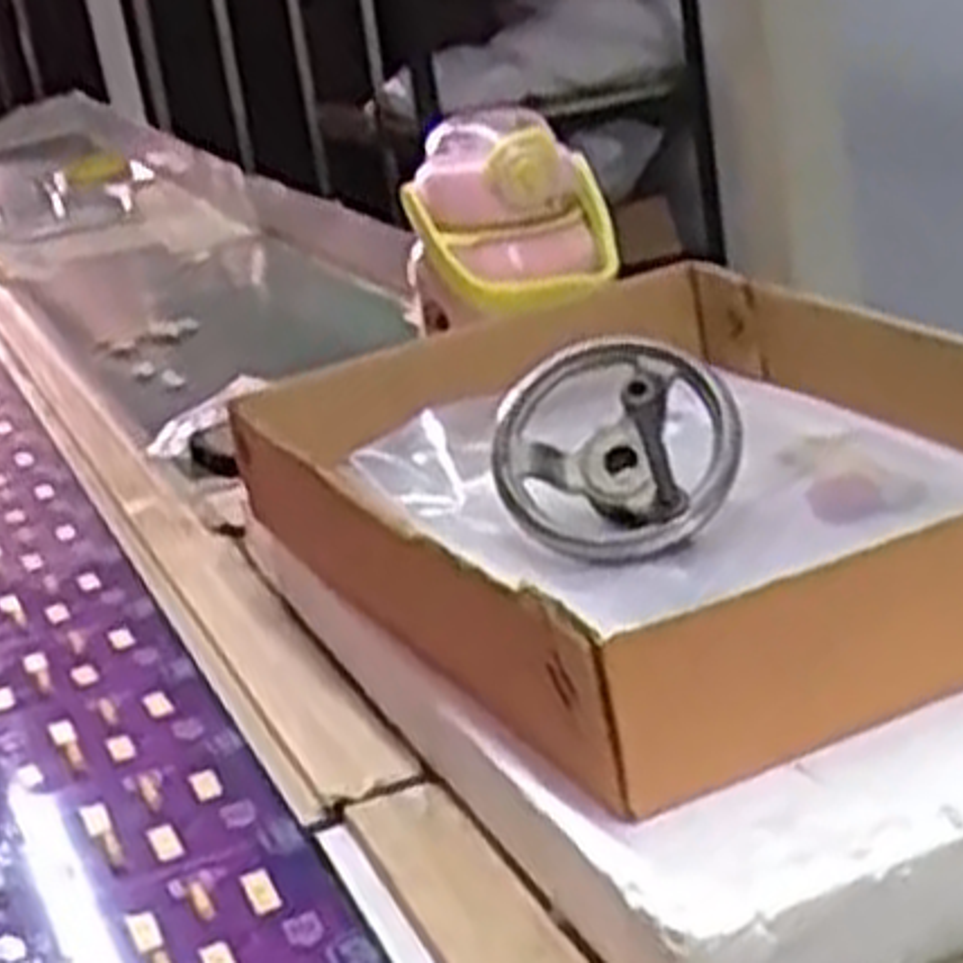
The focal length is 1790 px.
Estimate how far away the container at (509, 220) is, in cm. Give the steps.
Endpoints: (410, 267), (613, 219)
Physical size ~ 10.3 cm
Apparent size = sqrt((613 - 410)**2 + (267 - 219)**2) = 209 px
Distance = focal length * physical size / apparent size = 1790 * 10.3 / 209 = 88.2 cm
